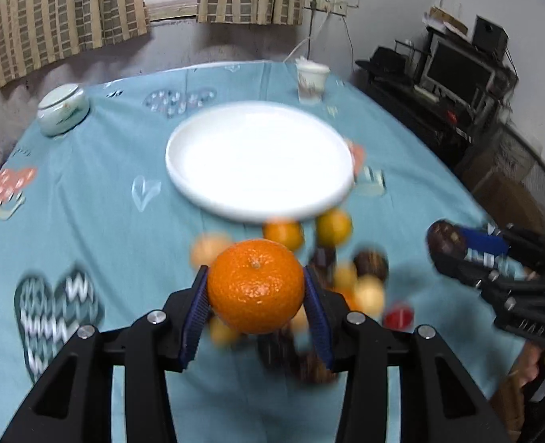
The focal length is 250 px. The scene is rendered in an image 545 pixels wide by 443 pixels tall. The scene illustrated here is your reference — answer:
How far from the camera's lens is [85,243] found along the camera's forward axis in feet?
0.751

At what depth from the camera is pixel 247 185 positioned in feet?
1.019

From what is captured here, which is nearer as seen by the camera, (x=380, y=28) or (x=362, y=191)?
(x=362, y=191)

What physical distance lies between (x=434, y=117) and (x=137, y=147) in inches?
43.09

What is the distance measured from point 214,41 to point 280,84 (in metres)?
0.662

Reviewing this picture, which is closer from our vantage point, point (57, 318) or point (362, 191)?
point (57, 318)

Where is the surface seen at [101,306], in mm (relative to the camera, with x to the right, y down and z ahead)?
(-169, 88, 192)

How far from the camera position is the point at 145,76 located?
1.765 feet

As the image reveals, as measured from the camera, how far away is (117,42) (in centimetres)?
64.2

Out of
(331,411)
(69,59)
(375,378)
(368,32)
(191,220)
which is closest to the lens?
(375,378)

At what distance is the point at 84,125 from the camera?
1.251ft

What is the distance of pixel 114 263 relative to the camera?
22.3 centimetres

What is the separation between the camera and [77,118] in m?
0.373

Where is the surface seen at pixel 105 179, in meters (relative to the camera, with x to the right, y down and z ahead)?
(-0.243, -0.059, 0.294)

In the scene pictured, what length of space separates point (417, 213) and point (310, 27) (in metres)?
1.151

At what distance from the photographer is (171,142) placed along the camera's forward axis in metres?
0.307

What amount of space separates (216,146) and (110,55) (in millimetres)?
978

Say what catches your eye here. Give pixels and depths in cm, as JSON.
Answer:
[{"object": "orange mandarin", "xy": [255, 290], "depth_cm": 9.6}, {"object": "empty white plate", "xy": [259, 158], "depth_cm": 34.7}, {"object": "pale lidded jar", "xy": [63, 108], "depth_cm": 33.0}, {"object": "light blue patterned cloth", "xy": [75, 202], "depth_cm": 26.1}, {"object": "white cup", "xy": [311, 80], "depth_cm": 44.1}]
